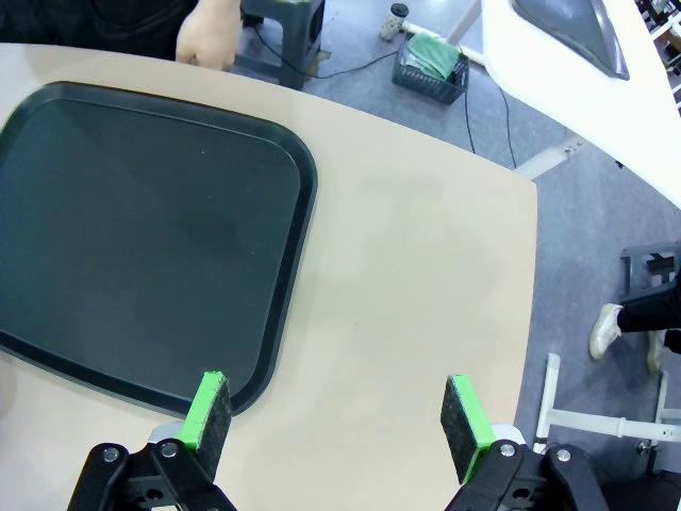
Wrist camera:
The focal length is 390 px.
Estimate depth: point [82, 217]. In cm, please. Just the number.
28.8
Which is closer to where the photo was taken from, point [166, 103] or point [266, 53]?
point [166, 103]
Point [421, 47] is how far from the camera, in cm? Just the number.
130.7
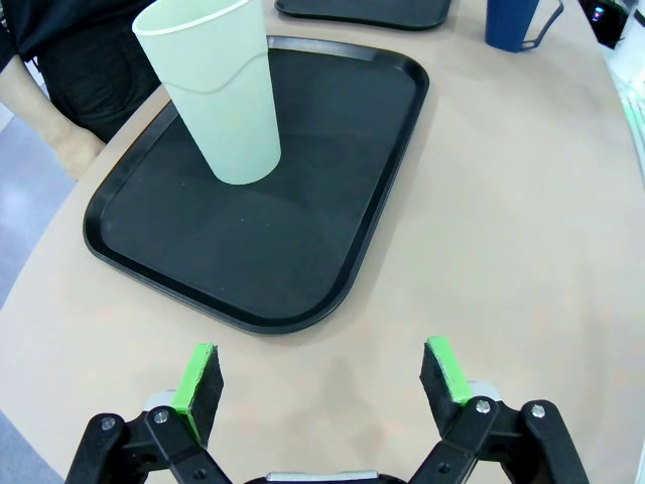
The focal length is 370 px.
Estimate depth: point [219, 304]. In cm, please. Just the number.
25.8
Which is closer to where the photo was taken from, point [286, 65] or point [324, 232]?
point [324, 232]
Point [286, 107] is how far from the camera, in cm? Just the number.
35.9
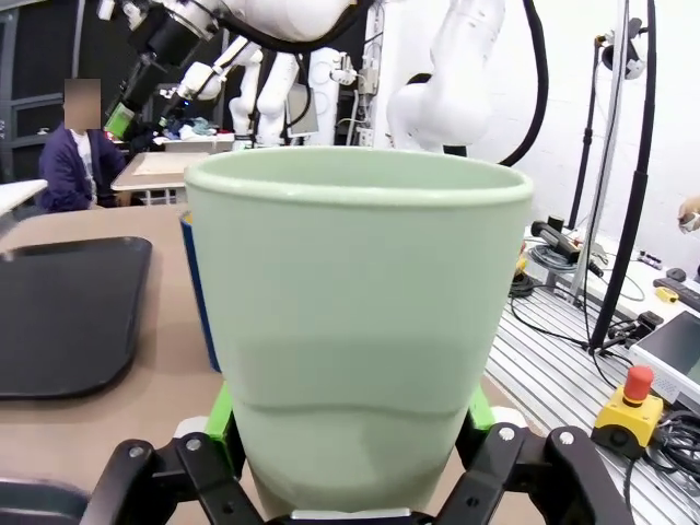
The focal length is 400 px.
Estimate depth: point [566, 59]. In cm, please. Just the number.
223.3
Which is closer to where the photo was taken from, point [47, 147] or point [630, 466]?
point [630, 466]
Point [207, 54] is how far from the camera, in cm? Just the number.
369.9
